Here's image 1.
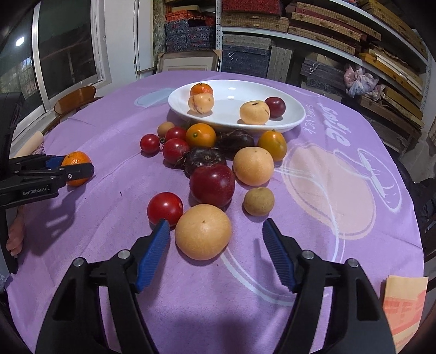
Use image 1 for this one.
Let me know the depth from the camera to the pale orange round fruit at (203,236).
about 11.1cm
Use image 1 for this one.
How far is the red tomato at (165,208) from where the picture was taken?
about 12.9cm
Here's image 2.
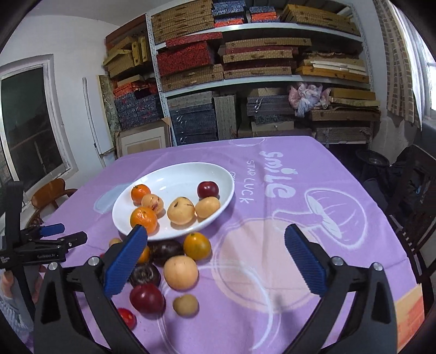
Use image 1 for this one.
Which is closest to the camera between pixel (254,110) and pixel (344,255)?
pixel (344,255)
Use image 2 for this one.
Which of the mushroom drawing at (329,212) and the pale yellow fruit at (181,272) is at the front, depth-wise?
the pale yellow fruit
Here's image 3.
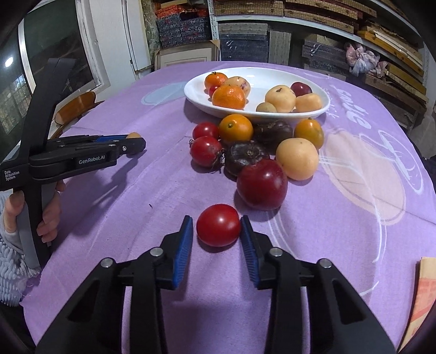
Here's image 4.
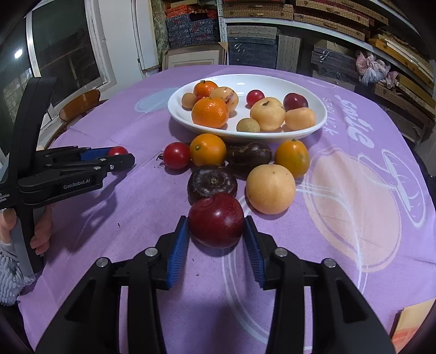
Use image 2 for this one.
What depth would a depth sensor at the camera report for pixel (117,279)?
about 6.3cm
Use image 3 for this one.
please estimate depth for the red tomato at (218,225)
about 10.7cm
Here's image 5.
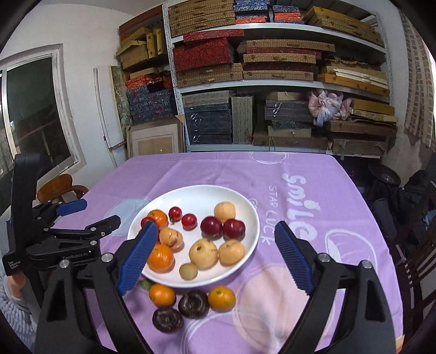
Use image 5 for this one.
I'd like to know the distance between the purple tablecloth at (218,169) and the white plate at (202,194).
about 17.5cm
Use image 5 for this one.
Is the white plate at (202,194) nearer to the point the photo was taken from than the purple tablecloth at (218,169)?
yes
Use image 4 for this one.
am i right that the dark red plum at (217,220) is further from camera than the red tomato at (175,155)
no
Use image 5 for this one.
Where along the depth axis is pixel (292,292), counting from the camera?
about 18.9cm
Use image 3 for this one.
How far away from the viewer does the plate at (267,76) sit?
about 32.1cm
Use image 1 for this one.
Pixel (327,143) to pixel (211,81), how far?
about 29.8cm
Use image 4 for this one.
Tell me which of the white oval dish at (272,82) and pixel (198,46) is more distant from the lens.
pixel (198,46)
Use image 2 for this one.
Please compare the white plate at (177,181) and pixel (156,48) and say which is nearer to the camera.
the white plate at (177,181)
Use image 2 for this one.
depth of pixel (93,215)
about 35.6cm
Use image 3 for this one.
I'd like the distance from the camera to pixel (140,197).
about 15.9cm
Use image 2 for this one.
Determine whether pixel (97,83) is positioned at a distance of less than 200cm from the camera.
yes
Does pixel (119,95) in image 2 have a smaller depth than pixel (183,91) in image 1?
no
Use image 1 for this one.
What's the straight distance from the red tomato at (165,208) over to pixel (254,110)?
about 18.6cm
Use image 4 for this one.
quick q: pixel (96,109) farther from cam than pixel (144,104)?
yes
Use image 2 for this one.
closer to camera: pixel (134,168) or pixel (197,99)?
pixel (134,168)
